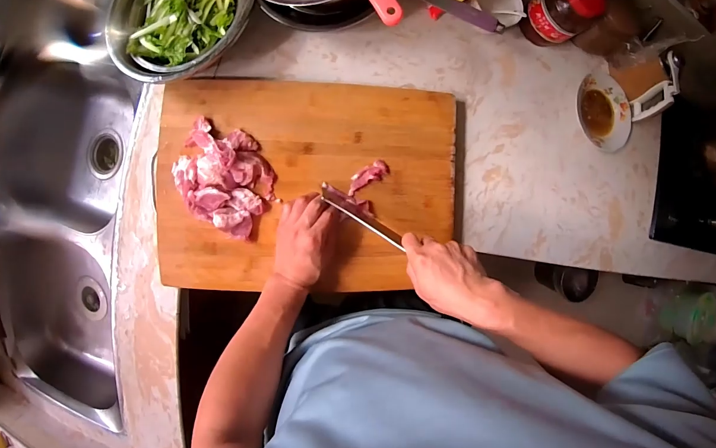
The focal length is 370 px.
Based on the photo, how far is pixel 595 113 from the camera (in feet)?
1.90

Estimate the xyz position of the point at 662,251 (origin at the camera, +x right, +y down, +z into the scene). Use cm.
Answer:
(67.2, 8.4, 61.0)

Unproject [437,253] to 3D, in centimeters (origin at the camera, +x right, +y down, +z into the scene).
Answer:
(9.0, 3.4, 40.9)

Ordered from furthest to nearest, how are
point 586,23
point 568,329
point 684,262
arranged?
point 684,262 > point 586,23 > point 568,329

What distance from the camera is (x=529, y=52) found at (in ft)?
1.81

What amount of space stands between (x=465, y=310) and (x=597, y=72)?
54.5 centimetres

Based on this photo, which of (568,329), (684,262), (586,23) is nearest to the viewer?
(568,329)

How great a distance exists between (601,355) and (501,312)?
130mm

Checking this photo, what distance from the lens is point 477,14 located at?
21.62 inches

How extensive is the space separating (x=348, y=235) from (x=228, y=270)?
0.19 m

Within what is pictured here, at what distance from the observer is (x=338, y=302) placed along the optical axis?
0.98 m

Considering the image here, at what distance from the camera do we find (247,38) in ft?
1.64

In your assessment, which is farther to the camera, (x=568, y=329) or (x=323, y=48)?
(x=323, y=48)

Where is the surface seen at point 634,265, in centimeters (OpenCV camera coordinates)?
(57.2, 10.6, 60.8)

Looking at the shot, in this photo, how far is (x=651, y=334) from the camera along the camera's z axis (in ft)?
3.79

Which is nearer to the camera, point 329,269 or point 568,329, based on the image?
point 568,329

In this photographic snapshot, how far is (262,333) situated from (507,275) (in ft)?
3.82

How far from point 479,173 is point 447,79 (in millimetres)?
163

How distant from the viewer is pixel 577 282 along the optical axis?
1102 mm

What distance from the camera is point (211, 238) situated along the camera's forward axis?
1.650 ft

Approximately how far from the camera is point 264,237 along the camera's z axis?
52.0 centimetres

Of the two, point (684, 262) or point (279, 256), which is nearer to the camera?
point (279, 256)

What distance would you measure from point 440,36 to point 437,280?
39.9 centimetres
